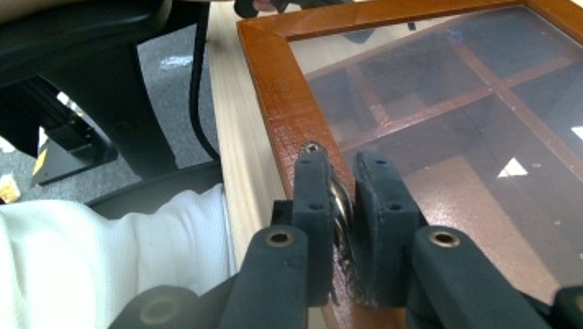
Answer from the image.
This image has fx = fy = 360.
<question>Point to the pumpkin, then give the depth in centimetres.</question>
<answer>I can't see the pumpkin here.</answer>
<question>Point to the white sleeve, then give the depth in centimetres.</question>
<answer>85,275, 28.6 cm</answer>
